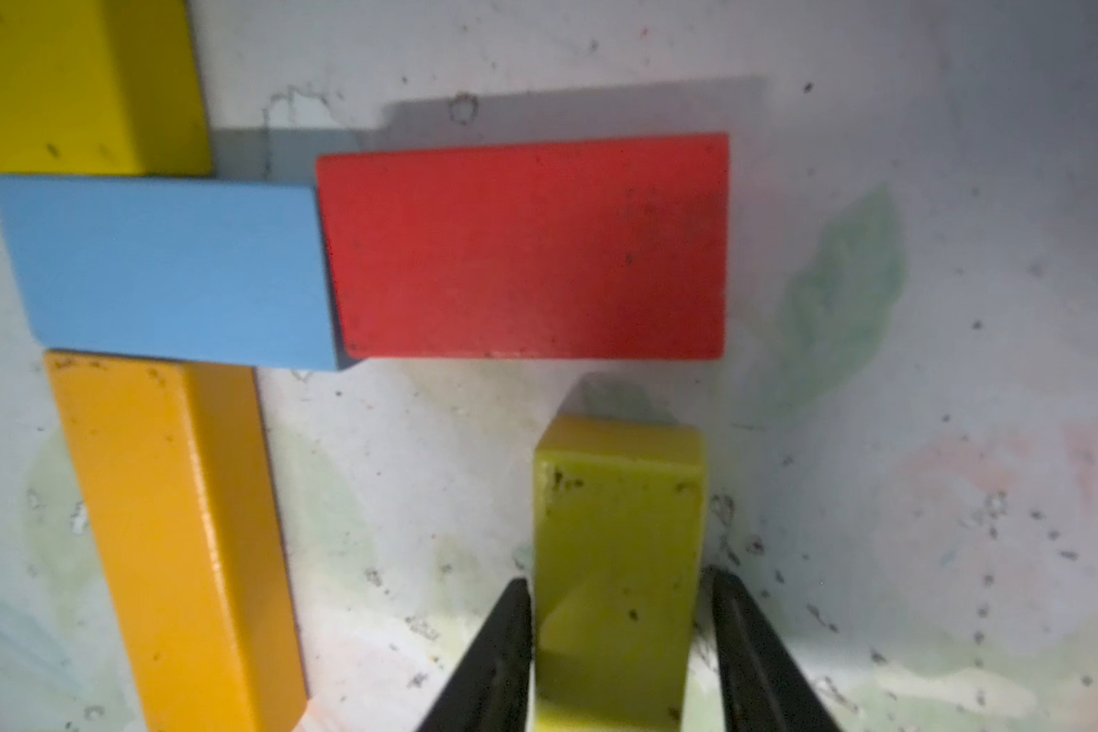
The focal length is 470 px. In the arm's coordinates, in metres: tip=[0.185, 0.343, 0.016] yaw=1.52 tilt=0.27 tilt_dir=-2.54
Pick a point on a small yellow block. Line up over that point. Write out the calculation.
Small yellow block: at (620, 545)
Going straight down, the gripper lands at: (609, 591)
Gap right in the image ≈ 0.004 m
Gap up in the image ≈ 0.020 m
Image right, in the arm's axes = (cos(yaw), sin(yaw)) = (cos(1.52), sin(1.52)) = (0.051, 0.999)
Image up, in the arm's axes = (-sin(yaw), cos(yaw)) = (-0.999, 0.051)
Move = gap right × image right + gap up × image up = 0.004 × (0.051, 0.999) + 0.020 × (-0.999, 0.051) = (-0.020, 0.005) m
Goal = tip + move = (0.185, 0.343) + (-0.020, 0.005) = (0.165, 0.348) m
Distance to move = √((-0.020)² + 0.005²) = 0.021 m
Lined up before the move (within 0.02 m)? 0.021 ≥ 0.02, so no
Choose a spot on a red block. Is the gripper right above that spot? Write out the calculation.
Red block: at (526, 246)
Going straight down, the gripper lands at: (609, 591)
Gap right in the image ≈ -0.010 m
Gap up in the image ≈ 0.066 m
Image right, in the arm's axes = (cos(yaw), sin(yaw)) = (cos(1.52), sin(1.52)) = (0.051, 0.999)
Image up, in the arm's axes = (-sin(yaw), cos(yaw)) = (-0.999, 0.051)
Move = gap right × image right + gap up × image up = -0.010 × (0.051, 0.999) + 0.066 × (-0.999, 0.051) = (-0.066, -0.007) m
Goal = tip + move = (0.185, 0.343) + (-0.066, -0.007) = (0.119, 0.336) m
Distance to move = √((-0.066)² + (-0.007)²) = 0.066 m
Lined up (within 0.02 m)? 0.066 ≥ 0.02, so no
